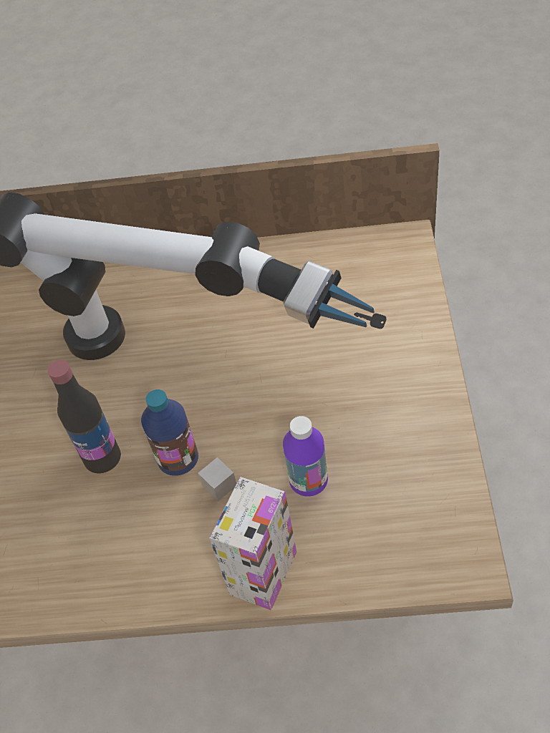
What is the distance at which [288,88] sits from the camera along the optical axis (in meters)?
3.015

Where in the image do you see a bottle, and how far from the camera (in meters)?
[84,421], 1.242 meters

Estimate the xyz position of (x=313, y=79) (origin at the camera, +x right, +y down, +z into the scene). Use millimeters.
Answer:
(134, -1004, 3030)

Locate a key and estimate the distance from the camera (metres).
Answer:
[374,319], 1.260 metres

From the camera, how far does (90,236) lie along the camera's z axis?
4.323 feet

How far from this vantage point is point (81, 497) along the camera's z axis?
132.6 cm

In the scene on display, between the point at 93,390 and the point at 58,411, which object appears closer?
the point at 58,411

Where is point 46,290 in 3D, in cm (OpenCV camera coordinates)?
(-36.2, -12.0, 137.4)

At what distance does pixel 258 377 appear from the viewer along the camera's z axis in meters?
1.432

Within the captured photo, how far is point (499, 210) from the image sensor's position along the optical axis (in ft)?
8.334

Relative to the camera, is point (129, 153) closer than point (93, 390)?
No

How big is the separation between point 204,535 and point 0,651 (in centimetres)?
86.5

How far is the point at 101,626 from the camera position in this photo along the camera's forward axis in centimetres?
119.6

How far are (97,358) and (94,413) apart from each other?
0.255 meters

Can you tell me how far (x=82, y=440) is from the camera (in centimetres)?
127.5

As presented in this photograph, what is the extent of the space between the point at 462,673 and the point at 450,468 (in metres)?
0.661

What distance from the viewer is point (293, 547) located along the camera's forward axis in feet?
3.965

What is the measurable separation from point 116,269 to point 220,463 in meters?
0.512
